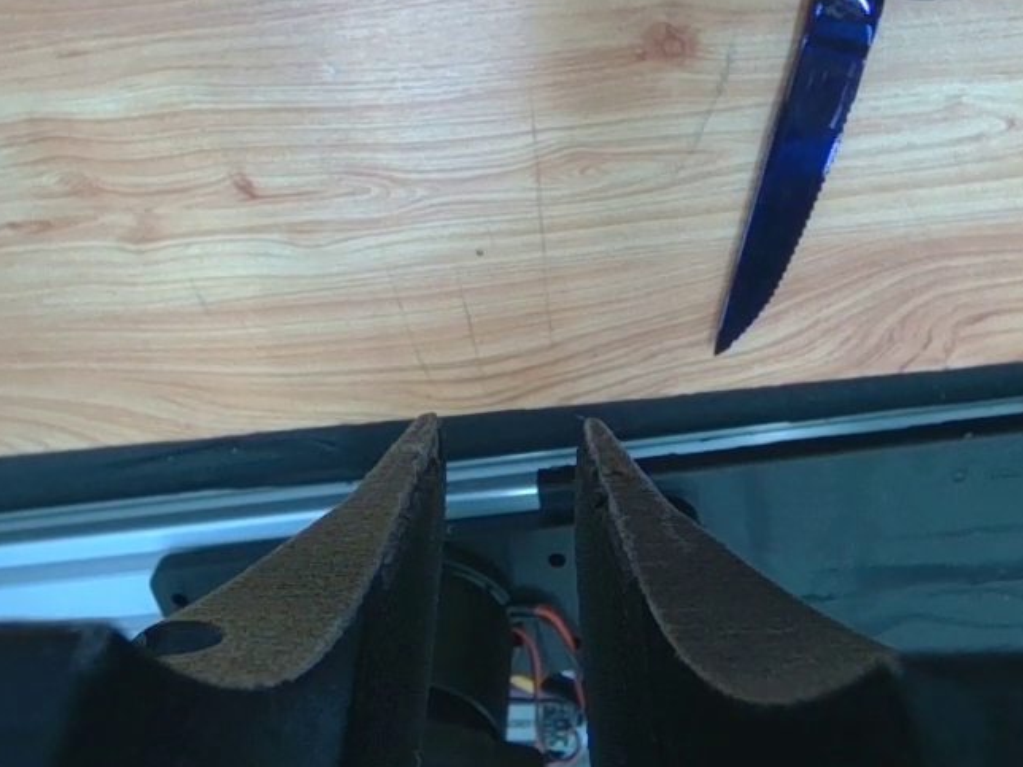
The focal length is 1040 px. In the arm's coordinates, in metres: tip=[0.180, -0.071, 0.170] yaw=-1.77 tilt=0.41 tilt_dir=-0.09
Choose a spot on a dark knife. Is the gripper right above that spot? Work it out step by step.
Dark knife: at (842, 18)
Spot straight below the gripper: (542, 118)
Offset right in the image ≈ 0.081 m
Offset up in the image ≈ 0.031 m
Image right, in the arm's axes = (cos(yaw), sin(yaw)) = (cos(-1.77), sin(-1.77)) = (-0.198, -0.980)
Image up, in the arm's axes = (-sin(yaw), cos(yaw)) = (0.980, -0.198)
Move = offset right × image right + offset up × image up = 0.081 × (-0.198, -0.980) + 0.031 × (0.980, -0.198) = (0.014, -0.086) m
New position = tip + move = (0.180, -0.071) + (0.014, -0.086) = (0.194, -0.157) m
Distance to move = √(0.014² + (-0.086)²) = 0.087 m
Lined up (within 0.02 m)? 0.087 ≥ 0.02, so no
